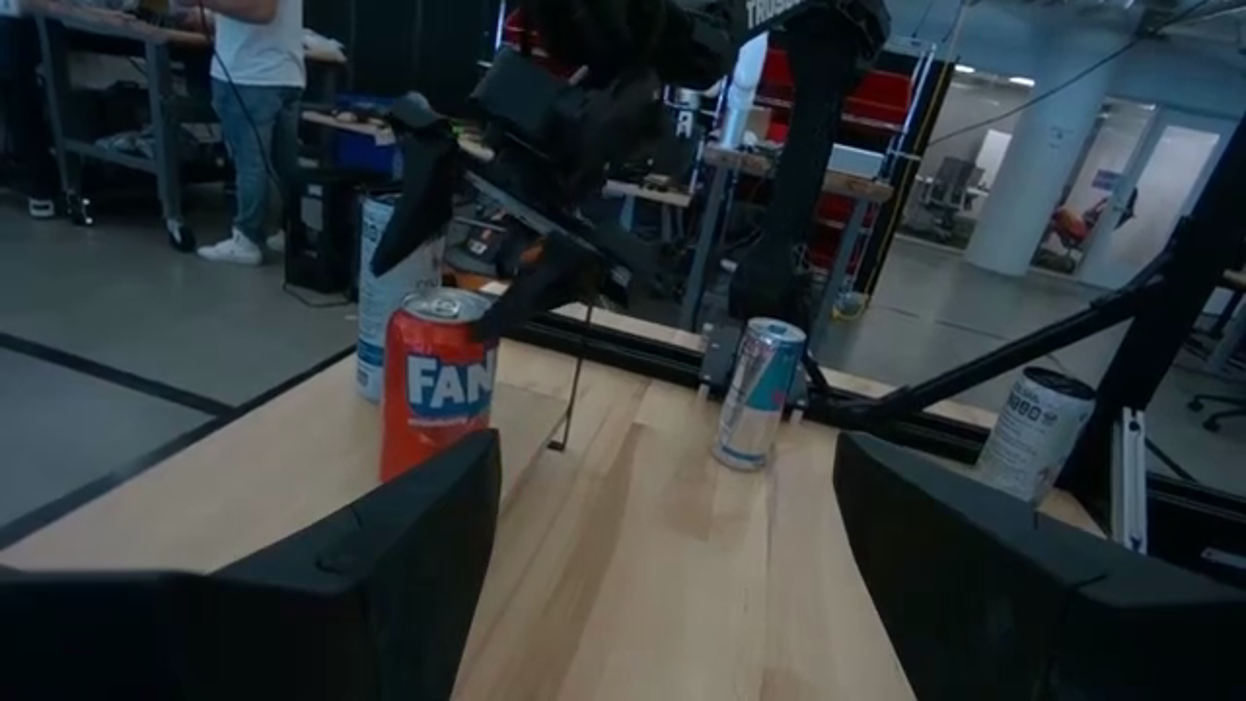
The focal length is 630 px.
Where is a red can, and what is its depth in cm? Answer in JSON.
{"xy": [439, 367], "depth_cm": 35.2}
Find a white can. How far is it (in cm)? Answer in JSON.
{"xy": [1048, 407], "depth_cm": 49.4}
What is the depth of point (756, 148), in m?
2.60
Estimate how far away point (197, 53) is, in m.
3.13
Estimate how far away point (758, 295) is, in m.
0.67
